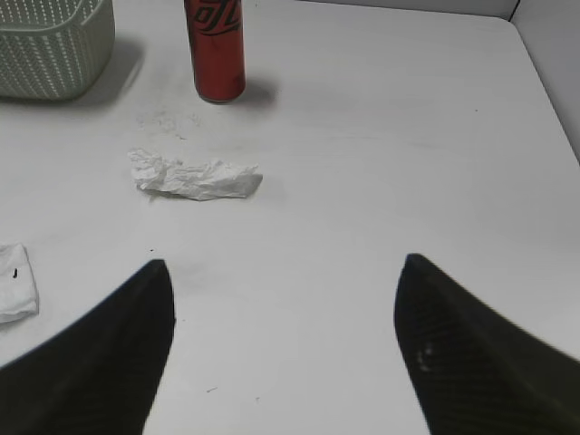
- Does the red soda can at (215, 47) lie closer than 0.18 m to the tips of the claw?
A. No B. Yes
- A
